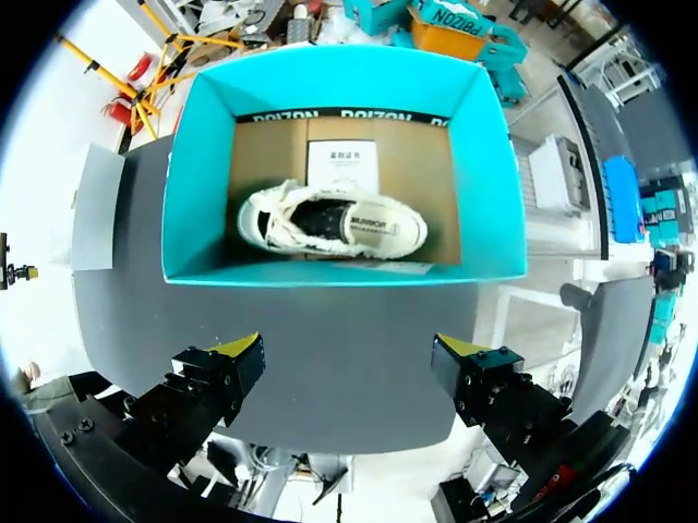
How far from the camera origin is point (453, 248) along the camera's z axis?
13.58 inches

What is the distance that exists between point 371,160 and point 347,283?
0.237 meters

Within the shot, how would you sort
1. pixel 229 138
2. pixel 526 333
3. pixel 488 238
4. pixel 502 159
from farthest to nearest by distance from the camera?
1. pixel 526 333
2. pixel 229 138
3. pixel 488 238
4. pixel 502 159

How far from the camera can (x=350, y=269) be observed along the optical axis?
25.1 cm

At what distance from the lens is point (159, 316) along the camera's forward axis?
1.133 feet

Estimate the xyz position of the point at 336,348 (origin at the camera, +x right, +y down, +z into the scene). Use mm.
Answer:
(-22, 144, 351)

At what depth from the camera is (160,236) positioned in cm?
34.4

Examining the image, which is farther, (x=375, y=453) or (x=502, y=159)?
(x=375, y=453)

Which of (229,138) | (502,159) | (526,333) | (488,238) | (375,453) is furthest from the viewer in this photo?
(526,333)

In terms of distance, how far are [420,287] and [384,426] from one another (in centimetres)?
28.4

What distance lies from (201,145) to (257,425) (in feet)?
1.675

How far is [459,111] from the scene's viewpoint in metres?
0.288

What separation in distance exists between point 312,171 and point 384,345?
0.303 meters

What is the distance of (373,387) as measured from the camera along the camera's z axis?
1.161 ft

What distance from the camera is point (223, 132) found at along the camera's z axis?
29.6 centimetres

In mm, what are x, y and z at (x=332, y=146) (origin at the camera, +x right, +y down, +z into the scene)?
(-29, -183, 345)

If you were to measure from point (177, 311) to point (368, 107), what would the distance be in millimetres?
501

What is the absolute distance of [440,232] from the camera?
0.345m

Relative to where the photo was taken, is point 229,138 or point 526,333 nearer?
point 229,138

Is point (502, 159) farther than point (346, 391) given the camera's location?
No

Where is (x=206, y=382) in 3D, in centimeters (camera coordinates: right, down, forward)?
(-5.1, 4.4, 6.2)

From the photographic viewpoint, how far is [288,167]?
0.344 m

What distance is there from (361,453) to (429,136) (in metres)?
0.635
